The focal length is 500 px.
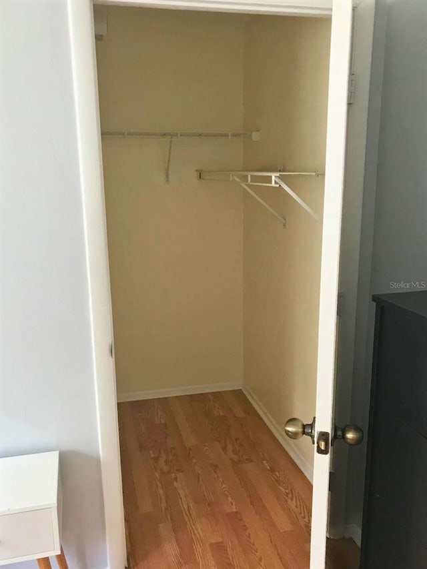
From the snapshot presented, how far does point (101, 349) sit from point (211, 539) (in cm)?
102

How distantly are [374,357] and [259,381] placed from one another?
1.77 m

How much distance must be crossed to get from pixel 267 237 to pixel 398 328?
5.26 feet

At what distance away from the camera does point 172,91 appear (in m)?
3.15

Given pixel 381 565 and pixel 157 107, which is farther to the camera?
pixel 157 107

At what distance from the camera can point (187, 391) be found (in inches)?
140

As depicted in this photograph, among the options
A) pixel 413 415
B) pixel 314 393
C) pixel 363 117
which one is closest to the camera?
pixel 413 415

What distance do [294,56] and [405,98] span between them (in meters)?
0.90

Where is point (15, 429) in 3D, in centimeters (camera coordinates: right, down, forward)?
(-70, 51, 177)

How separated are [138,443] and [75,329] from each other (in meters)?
1.38

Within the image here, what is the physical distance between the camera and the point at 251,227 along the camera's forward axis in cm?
326

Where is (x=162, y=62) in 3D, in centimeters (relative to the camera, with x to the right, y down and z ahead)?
(-32, -137, 311)

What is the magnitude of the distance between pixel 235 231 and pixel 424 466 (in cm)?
227

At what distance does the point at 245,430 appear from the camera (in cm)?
304

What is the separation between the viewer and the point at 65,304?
1.73 metres

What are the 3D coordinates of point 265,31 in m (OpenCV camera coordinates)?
(0.29, -1.42, 2.81)

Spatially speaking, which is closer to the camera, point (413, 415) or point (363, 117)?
point (413, 415)

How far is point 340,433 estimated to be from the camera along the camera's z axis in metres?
1.47

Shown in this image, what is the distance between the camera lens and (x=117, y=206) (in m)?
3.19

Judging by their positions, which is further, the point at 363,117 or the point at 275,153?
the point at 275,153

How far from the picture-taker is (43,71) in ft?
5.14

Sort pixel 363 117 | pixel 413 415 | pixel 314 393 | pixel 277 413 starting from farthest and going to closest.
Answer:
1. pixel 277 413
2. pixel 314 393
3. pixel 363 117
4. pixel 413 415

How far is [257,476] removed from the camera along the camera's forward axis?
2.59 m
